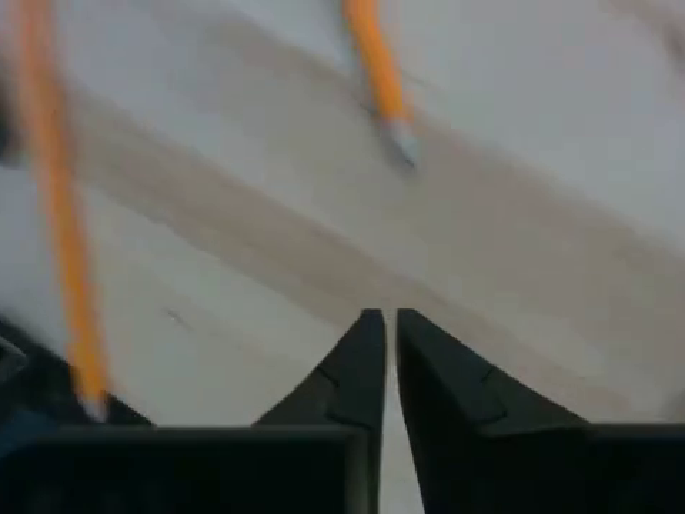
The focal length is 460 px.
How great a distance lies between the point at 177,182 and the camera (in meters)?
0.150

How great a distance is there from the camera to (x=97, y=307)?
0.551 ft

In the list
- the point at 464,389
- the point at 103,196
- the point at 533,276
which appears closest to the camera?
the point at 464,389

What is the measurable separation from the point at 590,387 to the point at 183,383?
0.133 metres

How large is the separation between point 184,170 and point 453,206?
0.084 meters

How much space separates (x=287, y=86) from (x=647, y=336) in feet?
0.408

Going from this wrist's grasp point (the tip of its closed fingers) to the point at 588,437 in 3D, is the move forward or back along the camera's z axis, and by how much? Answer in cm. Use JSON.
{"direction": "back", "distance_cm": 7.2}

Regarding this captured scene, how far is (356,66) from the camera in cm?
13.0

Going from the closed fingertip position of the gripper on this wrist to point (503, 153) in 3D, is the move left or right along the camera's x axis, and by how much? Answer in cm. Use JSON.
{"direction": "right", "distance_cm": 3.0}

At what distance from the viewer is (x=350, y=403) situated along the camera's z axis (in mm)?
63

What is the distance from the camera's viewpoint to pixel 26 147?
0.532ft

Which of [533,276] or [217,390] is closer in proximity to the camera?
[533,276]

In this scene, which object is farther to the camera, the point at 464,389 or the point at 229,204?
the point at 229,204

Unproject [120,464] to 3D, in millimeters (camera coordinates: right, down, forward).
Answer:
(-16, 15, 34)

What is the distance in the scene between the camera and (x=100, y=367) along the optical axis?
6.85 inches

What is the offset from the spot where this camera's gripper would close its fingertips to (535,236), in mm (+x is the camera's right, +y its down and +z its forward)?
(40, -24, 18)

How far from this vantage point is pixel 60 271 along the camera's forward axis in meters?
0.169

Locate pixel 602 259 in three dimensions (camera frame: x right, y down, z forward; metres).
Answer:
(0.071, 0.001, 0.124)

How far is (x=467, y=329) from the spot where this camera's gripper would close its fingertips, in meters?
0.039

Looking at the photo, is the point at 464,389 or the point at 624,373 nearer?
the point at 464,389

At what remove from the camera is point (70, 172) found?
0.522 feet

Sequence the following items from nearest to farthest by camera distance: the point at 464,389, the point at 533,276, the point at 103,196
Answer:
the point at 464,389 → the point at 533,276 → the point at 103,196

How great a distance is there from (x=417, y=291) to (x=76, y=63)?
0.132 metres

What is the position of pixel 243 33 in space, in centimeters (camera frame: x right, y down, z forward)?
(-2.9, -6.6, 13.6)

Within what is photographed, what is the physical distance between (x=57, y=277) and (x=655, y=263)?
193 millimetres

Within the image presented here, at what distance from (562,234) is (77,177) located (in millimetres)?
155

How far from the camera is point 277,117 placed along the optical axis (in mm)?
138
